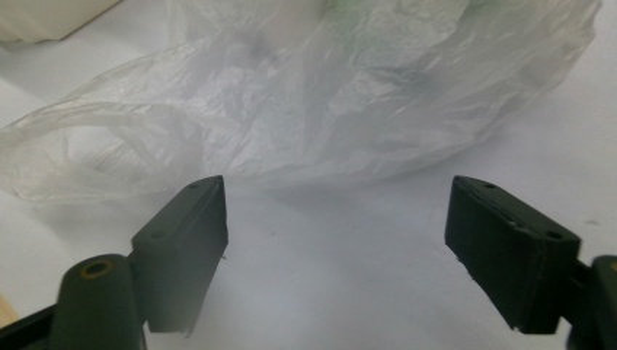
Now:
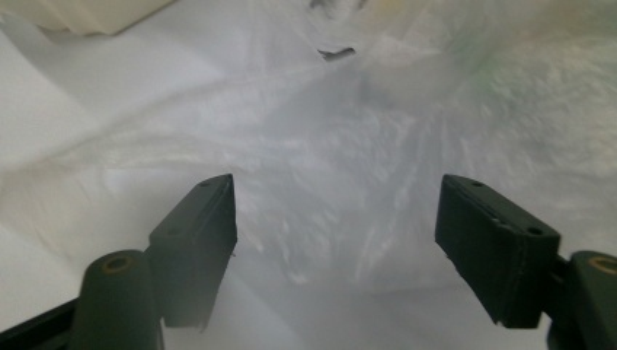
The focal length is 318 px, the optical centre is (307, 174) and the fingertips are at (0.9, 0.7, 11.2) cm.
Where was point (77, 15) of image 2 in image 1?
[28, 27]
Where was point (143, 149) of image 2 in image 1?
[94, 116]
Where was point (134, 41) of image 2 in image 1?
[78, 42]
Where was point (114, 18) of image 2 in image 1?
[59, 25]
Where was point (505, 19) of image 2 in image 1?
out of view
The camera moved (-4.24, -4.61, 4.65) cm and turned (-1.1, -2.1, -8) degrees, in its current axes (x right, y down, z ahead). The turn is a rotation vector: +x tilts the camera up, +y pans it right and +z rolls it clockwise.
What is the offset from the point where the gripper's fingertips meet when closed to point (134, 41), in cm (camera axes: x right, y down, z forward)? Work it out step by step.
Same point in image 1: (78, 42)
Lens distortion: small
With the camera's turn undone = (78, 42) rotated by (1.1, 2.1, 8) degrees = (114, 9)
Disparity in y = 9 - 41 = -32 px
Pixels from centre = 9 - 174 = -165 px
Depth = (focal length * move down - pixels from centre * move ahead) / disparity = (318 * (-4.61) - (-165) * 4.65) / (-32) = (-1465.98 - (-767.25)) / (-32) = -698.73 / (-32) = 21.8 cm
Right of the camera ~ -12.0 cm
Down from the camera ~ -9.2 cm
Offset = (right, down, depth) - fingertips = (-12.0, -9.2, 21.8) - (0.9, 0.7, 11.2) = (-12.9, -9.9, 10.6) cm
If I closed now, would that point be between the fingertips? no
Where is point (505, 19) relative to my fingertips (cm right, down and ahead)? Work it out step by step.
Same point in image 1: out of view, so can't triangulate
Depth ~ 20.1 cm
Right of the camera ~ 12.7 cm
Down from the camera ~ -9.9 cm
Offset = (right, down, depth) - fingertips = (12.7, -9.9, 20.1) - (0.9, 0.7, 11.2) = (11.8, -10.6, 8.9) cm
If I closed now, would that point be between the fingertips? no
